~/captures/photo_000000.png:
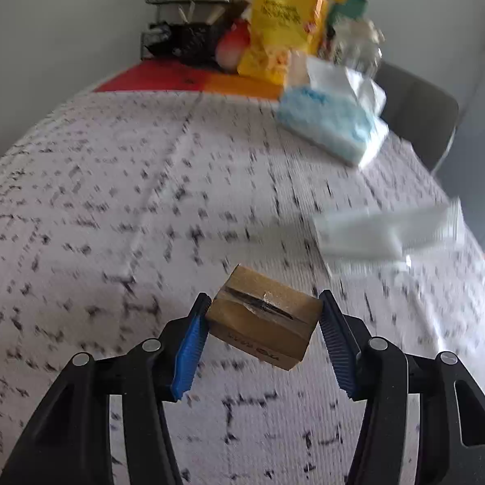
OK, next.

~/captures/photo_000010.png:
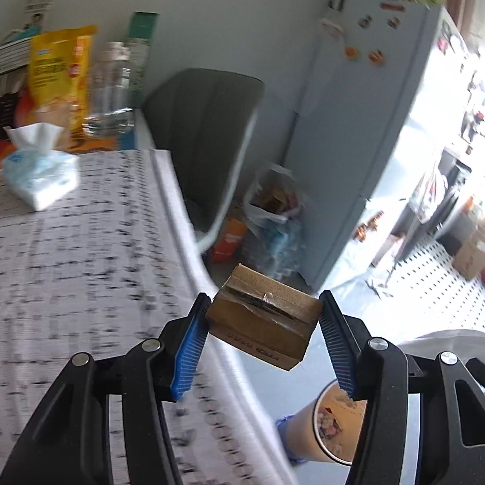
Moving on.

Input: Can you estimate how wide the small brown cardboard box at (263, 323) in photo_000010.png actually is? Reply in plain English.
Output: Looks like 45 mm.
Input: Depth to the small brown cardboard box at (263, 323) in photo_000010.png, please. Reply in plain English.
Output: The depth is 101 mm.
